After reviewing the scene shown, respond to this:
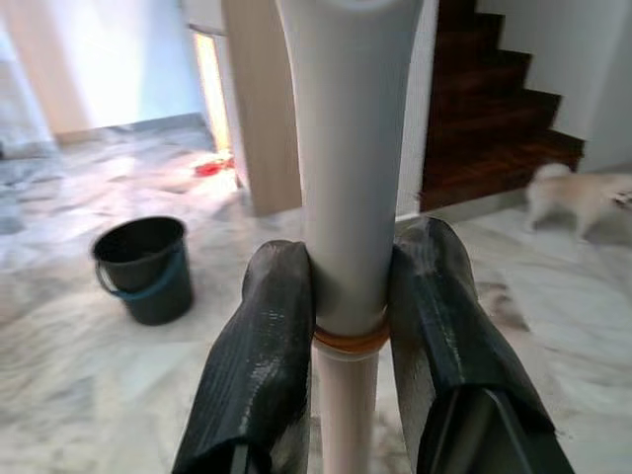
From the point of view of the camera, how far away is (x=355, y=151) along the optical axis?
74 mm

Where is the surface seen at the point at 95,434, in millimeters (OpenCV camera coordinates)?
(-515, 450, 912)

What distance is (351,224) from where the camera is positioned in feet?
0.267

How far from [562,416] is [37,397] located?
4.107ft

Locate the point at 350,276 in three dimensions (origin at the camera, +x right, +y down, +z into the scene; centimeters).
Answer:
(0.6, 0.8, 8.6)

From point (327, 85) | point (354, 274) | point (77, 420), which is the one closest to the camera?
point (327, 85)

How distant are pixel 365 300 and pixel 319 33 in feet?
0.181

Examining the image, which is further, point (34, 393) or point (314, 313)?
point (34, 393)

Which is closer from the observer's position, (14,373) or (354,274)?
(354,274)

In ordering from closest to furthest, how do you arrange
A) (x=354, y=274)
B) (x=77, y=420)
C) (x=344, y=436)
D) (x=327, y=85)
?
1. (x=327, y=85)
2. (x=354, y=274)
3. (x=344, y=436)
4. (x=77, y=420)

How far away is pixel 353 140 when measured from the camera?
72 mm

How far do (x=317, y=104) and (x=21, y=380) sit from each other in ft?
4.313

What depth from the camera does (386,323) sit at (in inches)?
3.92

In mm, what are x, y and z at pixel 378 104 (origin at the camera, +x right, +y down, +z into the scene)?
(10, -23, 69)

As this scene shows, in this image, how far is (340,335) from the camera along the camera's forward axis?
0.095m

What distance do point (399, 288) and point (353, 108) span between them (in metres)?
0.036

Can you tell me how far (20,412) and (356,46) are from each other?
1.252 meters

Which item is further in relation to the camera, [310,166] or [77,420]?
[77,420]

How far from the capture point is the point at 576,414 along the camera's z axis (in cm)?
89.8

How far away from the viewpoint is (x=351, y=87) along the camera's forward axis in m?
0.065

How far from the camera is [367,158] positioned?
0.077 metres

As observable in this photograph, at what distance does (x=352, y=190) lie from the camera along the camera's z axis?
3.10 inches
